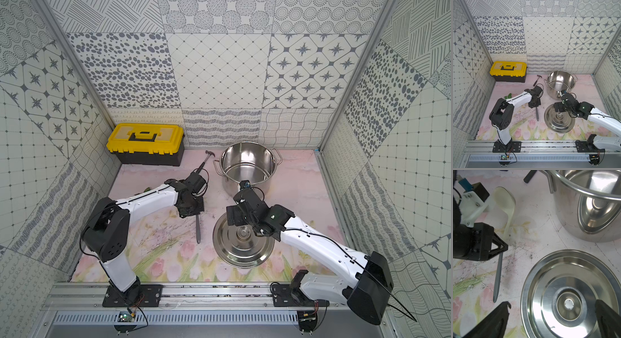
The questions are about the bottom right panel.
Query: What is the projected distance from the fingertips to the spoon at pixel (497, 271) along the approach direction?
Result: Depth-wise, along the approach, the spoon at pixel (497, 271) lies in front of the fingers by 158 mm.
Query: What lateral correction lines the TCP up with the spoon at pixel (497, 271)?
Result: Centering the tool tip on the spoon at pixel (497, 271) calls for a sideways translation of 158 mm left.
